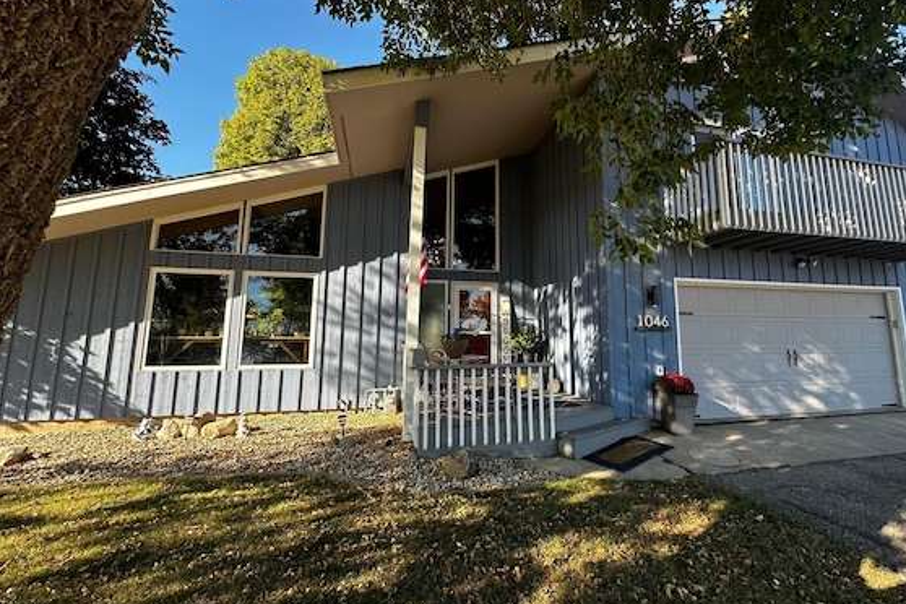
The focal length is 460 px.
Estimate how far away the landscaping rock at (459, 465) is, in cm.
433.2
